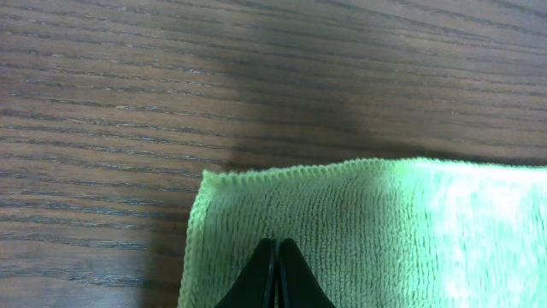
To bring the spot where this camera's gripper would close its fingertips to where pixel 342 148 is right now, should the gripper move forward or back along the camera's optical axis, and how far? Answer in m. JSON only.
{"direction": "forward", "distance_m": 0.019}

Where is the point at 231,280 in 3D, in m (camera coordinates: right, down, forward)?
(-0.015, 0.043, 0.095)

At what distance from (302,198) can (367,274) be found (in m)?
0.036

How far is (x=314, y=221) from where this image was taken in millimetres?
102

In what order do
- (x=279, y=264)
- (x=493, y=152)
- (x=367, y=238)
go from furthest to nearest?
(x=493, y=152) → (x=367, y=238) → (x=279, y=264)

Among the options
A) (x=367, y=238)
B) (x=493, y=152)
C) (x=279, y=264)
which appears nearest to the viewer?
(x=279, y=264)

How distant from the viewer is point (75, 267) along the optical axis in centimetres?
8.8

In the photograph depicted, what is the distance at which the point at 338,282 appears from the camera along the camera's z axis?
99 millimetres

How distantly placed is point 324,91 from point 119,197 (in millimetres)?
90

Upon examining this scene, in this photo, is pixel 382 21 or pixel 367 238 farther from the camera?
pixel 382 21

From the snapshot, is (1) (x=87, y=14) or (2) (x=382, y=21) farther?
(2) (x=382, y=21)

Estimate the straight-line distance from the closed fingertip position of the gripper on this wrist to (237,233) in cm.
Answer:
1.4

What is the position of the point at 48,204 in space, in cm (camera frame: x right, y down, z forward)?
(-7.6, 1.6, 9.1)

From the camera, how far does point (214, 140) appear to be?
10.6cm

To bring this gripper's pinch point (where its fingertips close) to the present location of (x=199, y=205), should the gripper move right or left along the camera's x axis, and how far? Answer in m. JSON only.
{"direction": "left", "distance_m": 0.026}

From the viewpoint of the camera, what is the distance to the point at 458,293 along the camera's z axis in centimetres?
10.4

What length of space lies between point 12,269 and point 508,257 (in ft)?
0.582

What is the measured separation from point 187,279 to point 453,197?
0.107 m

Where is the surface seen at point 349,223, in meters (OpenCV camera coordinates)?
(0.028, 0.026, 0.104)

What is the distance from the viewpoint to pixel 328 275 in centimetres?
9.9

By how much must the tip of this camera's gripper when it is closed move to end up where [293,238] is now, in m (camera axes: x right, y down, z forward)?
(0.007, -0.004, 0.005)

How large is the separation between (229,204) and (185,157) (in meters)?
0.024

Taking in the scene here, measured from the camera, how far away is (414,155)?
12.0 centimetres

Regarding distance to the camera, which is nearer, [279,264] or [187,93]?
[279,264]

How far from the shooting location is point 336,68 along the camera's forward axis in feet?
0.406

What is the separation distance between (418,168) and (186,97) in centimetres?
9.7

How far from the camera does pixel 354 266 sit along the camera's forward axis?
0.101 metres
